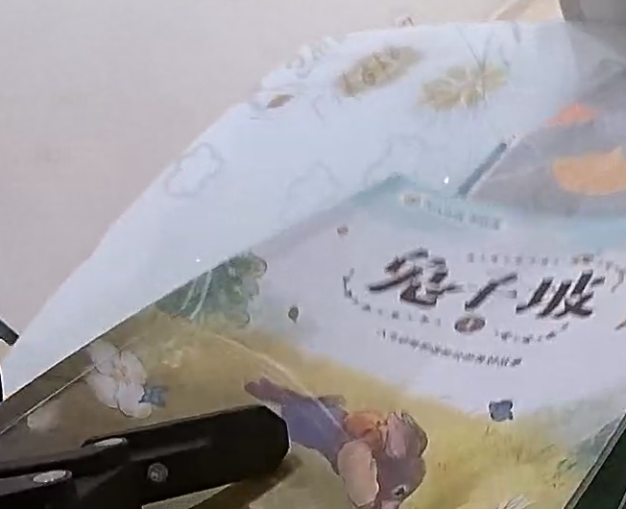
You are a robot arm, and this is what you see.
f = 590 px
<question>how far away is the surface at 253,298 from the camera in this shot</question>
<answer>about 8.4 in</answer>
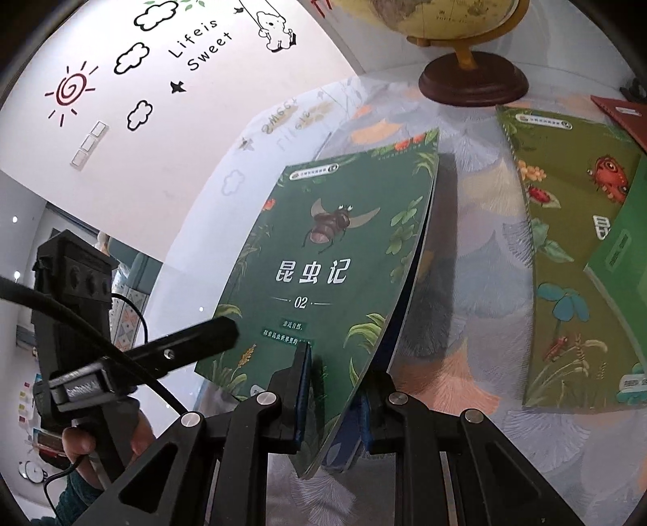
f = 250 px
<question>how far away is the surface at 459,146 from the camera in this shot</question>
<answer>about 6.0 in</answer>
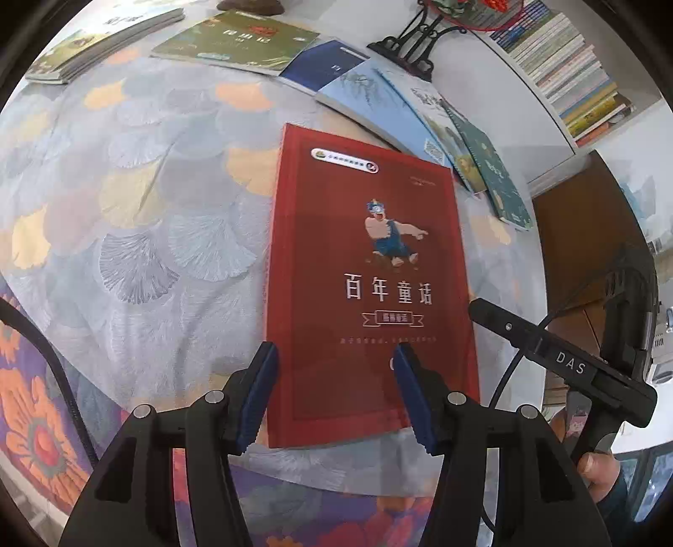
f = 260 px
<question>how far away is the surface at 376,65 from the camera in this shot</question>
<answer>about 10.9 in</answer>
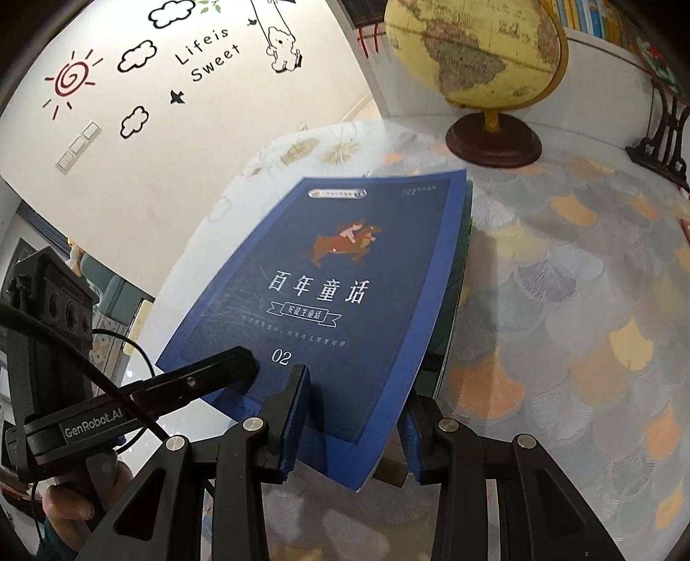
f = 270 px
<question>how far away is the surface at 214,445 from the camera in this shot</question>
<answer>about 2.7 in</answer>
